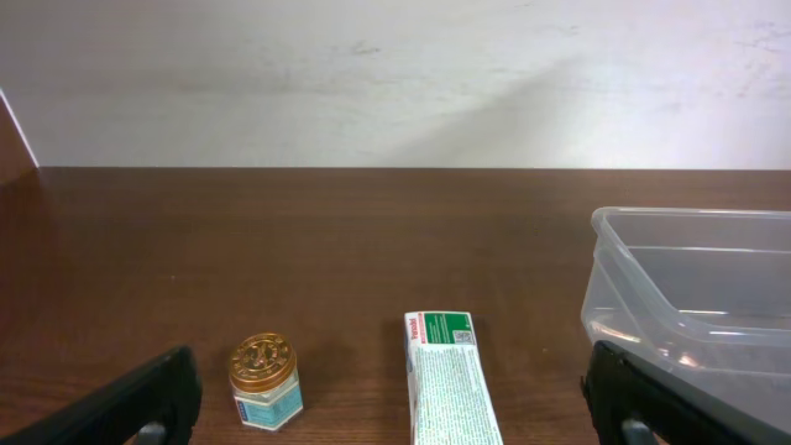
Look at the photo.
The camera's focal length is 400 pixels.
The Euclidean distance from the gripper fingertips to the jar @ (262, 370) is 0.17 meters.
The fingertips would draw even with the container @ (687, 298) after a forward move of 0.21 meters.
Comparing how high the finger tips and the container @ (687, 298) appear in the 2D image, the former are lower.
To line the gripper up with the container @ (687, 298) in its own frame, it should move 0.25 meters right and 0.14 meters down.
